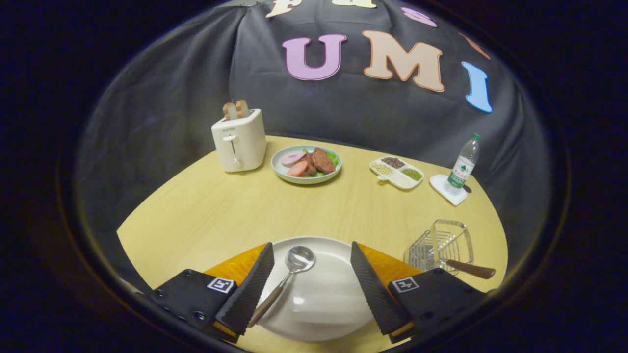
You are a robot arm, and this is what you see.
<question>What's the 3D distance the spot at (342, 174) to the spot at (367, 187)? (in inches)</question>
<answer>About 3 in.</answer>
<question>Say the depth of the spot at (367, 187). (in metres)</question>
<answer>About 0.40 m.</answer>
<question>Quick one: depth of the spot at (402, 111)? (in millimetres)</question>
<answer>About 527 mm.</answer>
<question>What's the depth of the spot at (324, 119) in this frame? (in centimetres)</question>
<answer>About 67 cm.</answer>
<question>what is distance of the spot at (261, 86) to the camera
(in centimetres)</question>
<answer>About 63 cm.</answer>
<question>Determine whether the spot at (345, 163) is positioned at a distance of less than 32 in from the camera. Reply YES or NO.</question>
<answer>YES.</answer>
